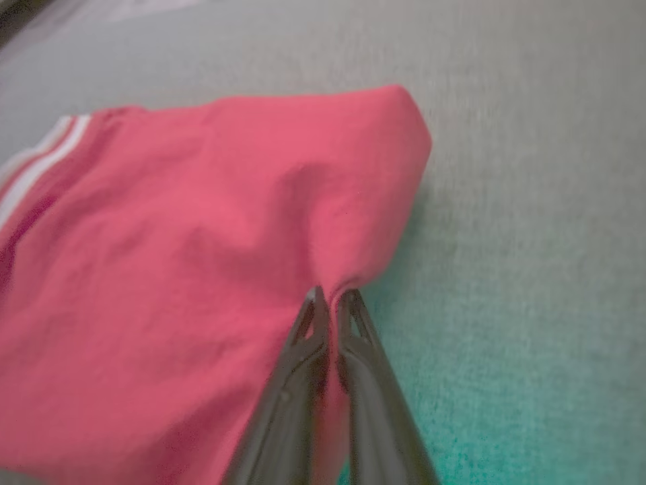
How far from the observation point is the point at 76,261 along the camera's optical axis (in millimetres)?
131

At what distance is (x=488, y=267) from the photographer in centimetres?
11.7

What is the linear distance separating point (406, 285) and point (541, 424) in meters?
0.059

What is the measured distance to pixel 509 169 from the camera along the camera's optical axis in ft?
0.439

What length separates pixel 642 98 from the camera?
137mm

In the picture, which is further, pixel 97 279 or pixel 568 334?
pixel 97 279

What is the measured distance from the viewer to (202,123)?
0.495 feet

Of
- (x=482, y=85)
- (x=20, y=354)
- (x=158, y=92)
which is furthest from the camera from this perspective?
(x=158, y=92)

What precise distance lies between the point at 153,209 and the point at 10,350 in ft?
0.259

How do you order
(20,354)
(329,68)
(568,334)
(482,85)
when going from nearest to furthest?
(568,334), (20,354), (482,85), (329,68)

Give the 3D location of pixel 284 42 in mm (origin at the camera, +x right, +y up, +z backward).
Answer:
(-26, 133, -230)

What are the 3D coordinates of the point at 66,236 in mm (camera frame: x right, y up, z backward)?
(-106, 2, -137)

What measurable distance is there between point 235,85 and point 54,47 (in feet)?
1.030

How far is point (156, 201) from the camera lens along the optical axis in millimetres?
134

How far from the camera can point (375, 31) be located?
0.209 metres

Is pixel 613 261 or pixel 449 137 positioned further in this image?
pixel 449 137

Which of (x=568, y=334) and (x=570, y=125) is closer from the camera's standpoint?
(x=568, y=334)

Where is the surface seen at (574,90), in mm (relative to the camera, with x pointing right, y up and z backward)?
(112, 68, -147)

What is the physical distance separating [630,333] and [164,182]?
17.5cm

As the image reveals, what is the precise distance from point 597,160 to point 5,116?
1.421 feet

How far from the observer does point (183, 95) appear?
22.4 centimetres

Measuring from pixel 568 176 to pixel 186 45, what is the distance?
0.277 metres

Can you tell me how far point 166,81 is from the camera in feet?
0.794
